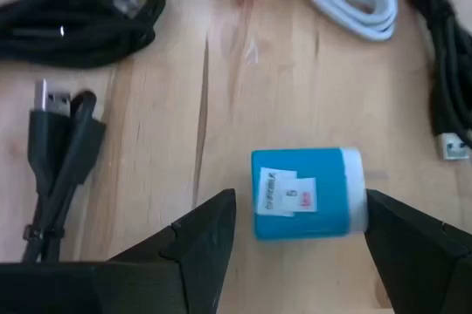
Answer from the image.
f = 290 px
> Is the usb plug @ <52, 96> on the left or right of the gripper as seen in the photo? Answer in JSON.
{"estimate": "left"}
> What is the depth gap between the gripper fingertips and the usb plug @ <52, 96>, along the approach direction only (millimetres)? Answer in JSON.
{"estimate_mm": 18}
